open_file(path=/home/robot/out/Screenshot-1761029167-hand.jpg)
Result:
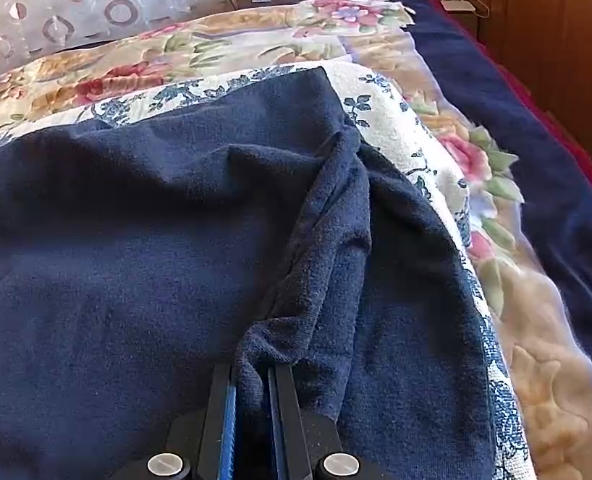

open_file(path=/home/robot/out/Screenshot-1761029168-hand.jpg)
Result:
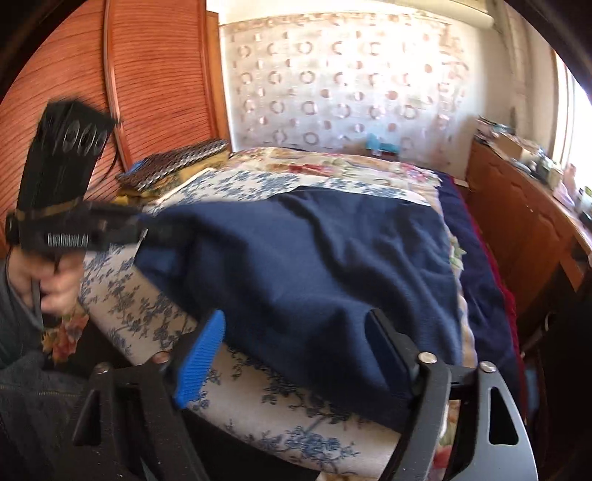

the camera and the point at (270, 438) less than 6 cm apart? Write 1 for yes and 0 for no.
0
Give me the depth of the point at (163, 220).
16 cm
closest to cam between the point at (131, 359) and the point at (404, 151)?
the point at (131, 359)
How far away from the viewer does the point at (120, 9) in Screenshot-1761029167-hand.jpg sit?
175 cm
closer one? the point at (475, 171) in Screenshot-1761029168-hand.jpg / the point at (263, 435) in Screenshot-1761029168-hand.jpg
the point at (263, 435) in Screenshot-1761029168-hand.jpg
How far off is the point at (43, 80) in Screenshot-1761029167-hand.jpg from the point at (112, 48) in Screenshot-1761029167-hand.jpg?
24 cm
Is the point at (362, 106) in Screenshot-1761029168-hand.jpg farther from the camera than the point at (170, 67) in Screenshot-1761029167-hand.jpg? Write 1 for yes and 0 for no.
1
